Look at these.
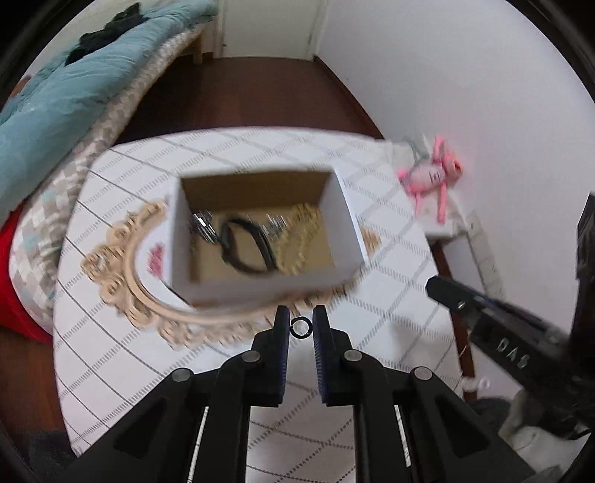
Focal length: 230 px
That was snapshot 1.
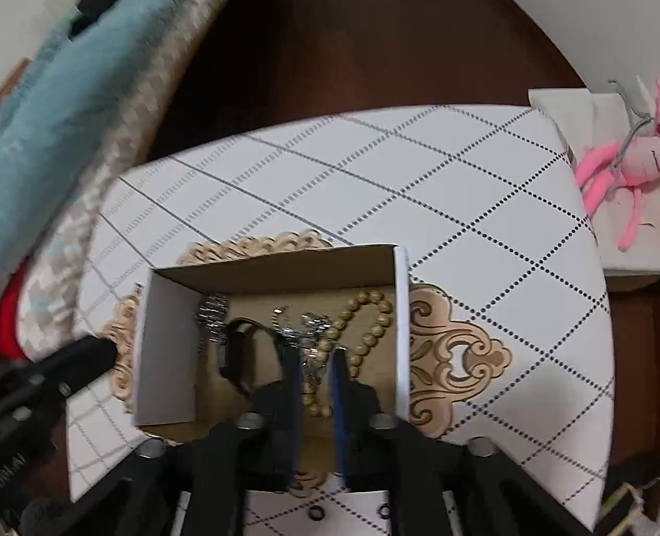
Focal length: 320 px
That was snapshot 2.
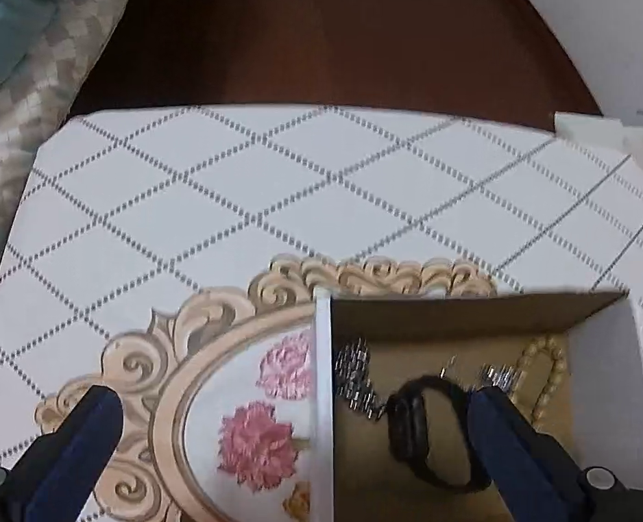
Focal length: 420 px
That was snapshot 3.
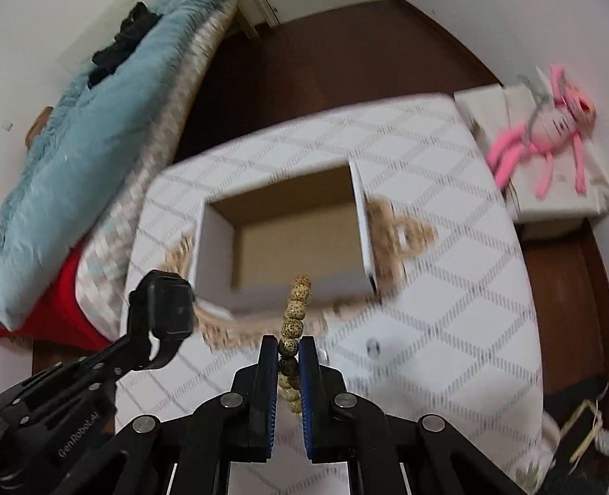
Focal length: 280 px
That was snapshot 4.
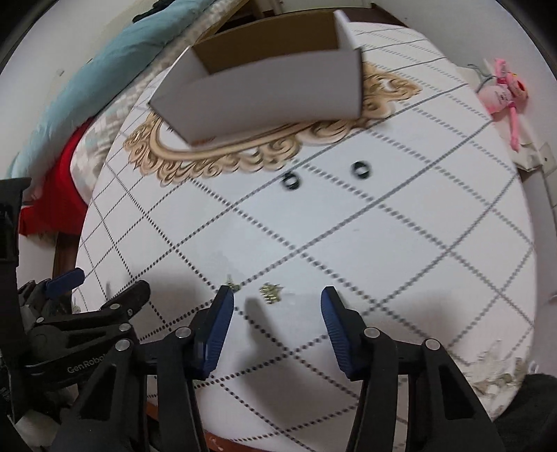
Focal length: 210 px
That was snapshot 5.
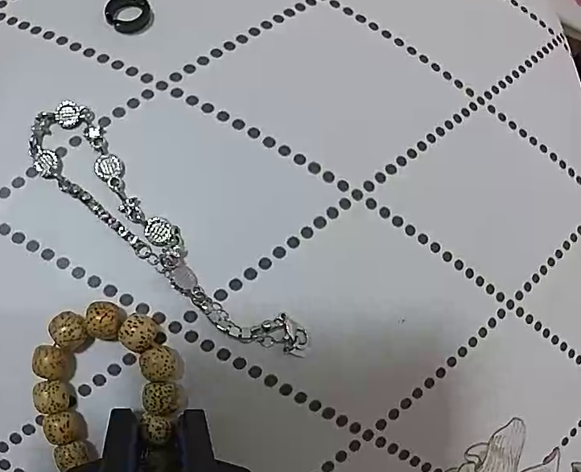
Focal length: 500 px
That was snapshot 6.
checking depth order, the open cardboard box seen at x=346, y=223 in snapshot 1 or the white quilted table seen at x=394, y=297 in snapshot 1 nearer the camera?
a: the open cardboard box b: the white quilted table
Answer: a: the open cardboard box
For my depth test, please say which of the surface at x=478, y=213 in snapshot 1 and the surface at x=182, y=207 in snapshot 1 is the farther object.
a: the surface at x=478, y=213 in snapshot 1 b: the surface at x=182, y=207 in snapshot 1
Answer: a: the surface at x=478, y=213 in snapshot 1
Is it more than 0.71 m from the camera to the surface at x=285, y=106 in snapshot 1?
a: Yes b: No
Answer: a: Yes
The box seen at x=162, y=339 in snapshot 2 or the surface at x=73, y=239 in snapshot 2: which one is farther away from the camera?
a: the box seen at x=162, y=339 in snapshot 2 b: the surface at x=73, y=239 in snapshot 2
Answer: b: the surface at x=73, y=239 in snapshot 2
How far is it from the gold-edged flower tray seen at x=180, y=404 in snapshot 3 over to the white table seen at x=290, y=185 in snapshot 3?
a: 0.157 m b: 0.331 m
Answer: a: 0.157 m
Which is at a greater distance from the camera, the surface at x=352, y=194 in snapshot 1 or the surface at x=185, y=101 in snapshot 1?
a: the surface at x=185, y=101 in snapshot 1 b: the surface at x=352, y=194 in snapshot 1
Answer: a: the surface at x=185, y=101 in snapshot 1
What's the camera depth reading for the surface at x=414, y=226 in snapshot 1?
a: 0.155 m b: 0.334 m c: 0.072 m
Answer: b: 0.334 m
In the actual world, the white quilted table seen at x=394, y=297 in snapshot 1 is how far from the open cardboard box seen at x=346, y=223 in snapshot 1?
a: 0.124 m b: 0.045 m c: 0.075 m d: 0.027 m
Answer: a: 0.124 m
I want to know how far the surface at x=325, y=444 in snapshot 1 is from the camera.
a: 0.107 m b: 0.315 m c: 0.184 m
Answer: c: 0.184 m
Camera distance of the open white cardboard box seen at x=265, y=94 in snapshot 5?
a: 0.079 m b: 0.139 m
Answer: b: 0.139 m
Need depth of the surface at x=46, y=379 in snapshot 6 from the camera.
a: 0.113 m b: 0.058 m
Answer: a: 0.113 m
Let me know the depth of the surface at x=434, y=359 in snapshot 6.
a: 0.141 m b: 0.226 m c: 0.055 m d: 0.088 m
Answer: a: 0.141 m
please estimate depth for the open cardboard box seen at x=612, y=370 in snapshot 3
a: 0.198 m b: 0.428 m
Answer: a: 0.198 m
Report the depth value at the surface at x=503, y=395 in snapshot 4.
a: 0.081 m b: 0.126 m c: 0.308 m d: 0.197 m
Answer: d: 0.197 m
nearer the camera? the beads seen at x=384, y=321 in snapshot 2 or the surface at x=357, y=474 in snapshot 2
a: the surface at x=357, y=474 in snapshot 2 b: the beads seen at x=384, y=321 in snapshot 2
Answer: a: the surface at x=357, y=474 in snapshot 2
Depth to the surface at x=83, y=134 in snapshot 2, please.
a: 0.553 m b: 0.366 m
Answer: b: 0.366 m
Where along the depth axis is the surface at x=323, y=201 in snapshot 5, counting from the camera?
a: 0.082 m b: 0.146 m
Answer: b: 0.146 m
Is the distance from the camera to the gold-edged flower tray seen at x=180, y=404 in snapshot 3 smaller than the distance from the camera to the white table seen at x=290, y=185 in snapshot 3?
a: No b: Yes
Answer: b: Yes
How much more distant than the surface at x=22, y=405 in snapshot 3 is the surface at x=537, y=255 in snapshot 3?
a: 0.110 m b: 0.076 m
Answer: b: 0.076 m
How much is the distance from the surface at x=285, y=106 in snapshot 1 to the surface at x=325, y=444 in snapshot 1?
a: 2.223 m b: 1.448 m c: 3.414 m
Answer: b: 1.448 m
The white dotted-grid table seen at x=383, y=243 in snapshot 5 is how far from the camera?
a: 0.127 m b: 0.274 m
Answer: a: 0.127 m
